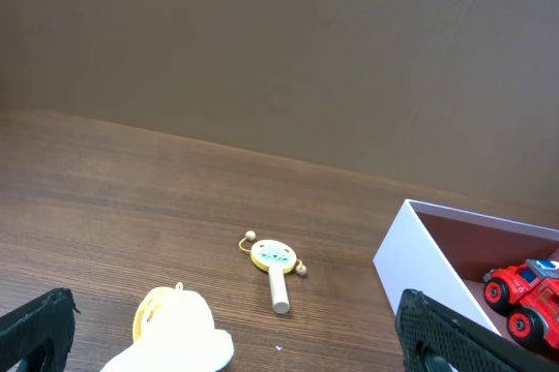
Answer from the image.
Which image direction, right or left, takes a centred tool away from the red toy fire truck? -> left
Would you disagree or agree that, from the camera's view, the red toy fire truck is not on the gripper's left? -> agree
